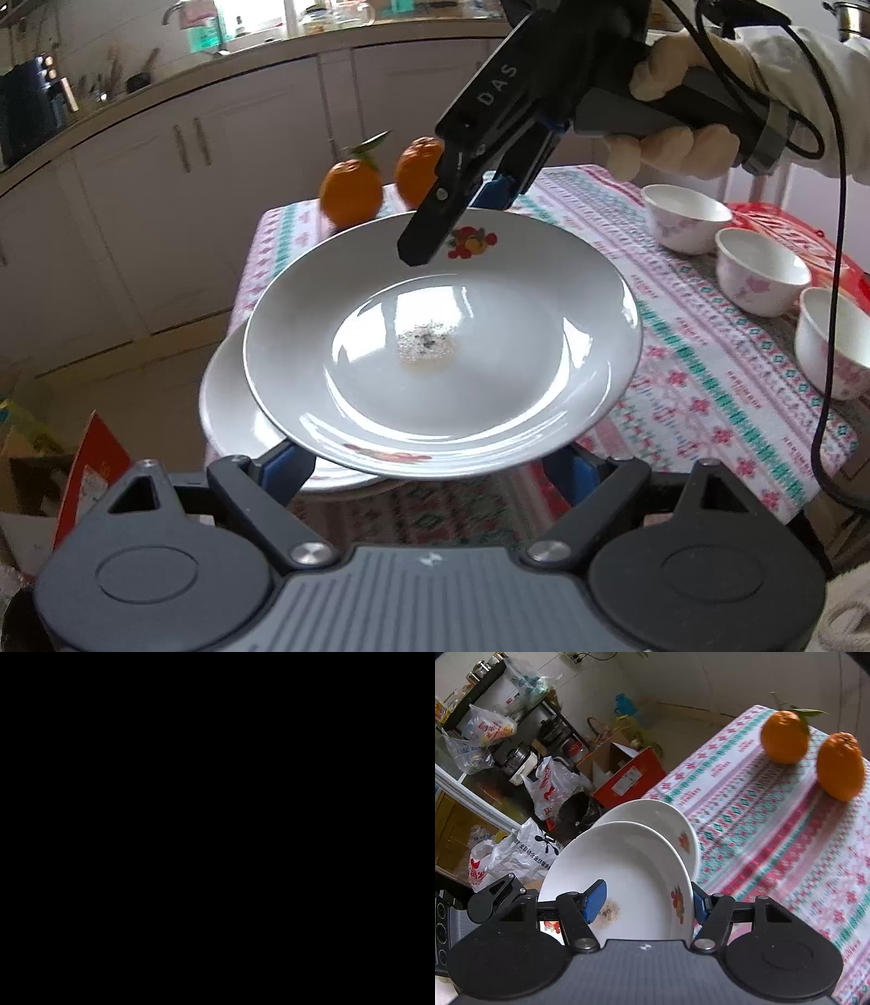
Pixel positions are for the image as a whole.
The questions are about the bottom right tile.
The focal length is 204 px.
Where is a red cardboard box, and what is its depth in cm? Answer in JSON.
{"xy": [629, 779], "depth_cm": 80.3}
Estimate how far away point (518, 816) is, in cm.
112.0
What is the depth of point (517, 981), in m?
0.035
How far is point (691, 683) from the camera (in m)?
0.959
